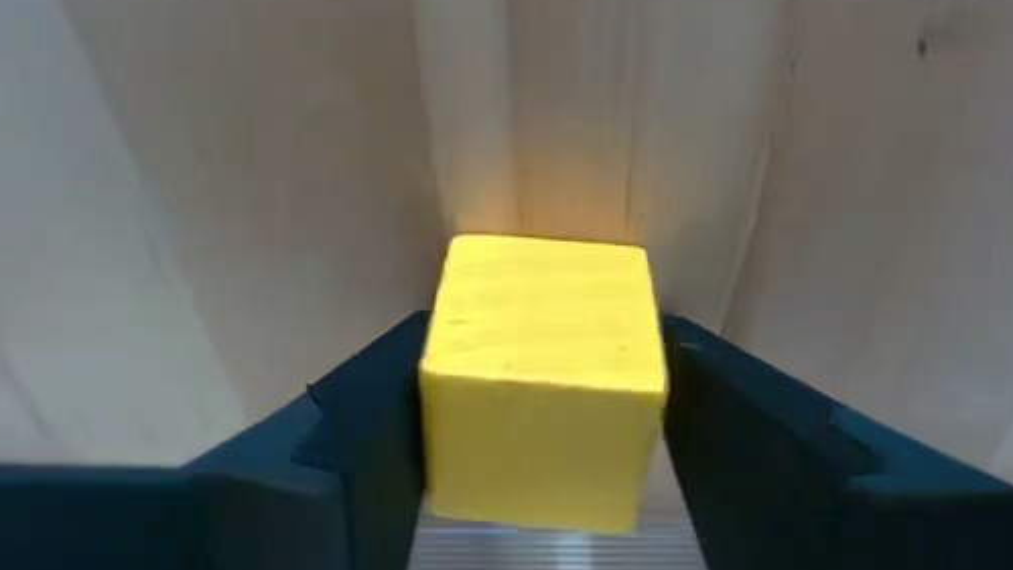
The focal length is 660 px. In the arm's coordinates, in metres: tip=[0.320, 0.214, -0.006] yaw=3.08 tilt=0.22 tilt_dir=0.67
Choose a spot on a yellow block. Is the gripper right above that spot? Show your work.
Yellow block: at (541, 374)
Going straight down, the gripper lands at: (552, 341)
Gap right in the image ≈ 0.000 m
Gap up in the image ≈ 0.018 m (measured in the arm's xy plane; from this camera angle, the point appears below the landing spot)
Image right, in the arm's axes = (cos(yaw), sin(yaw)) = (cos(3.08), sin(3.08)) = (-0.998, 0.062)
Image up, in the arm's axes = (-sin(yaw), cos(yaw)) = (-0.062, -0.998)
Move = gap right × image right + gap up × image up = 0.000 × (-0.998, 0.062) + 0.018 × (-0.062, -0.998) = (-0.001, -0.018) m
Goal = tip + move = (0.320, 0.214) + (-0.001, -0.018) = (0.319, 0.196) m
Length of the move = √((-0.001)² + (-0.018)²) = 0.018 m
Lined up (within 0.02 m)? 0.018 < 0.02, so yes
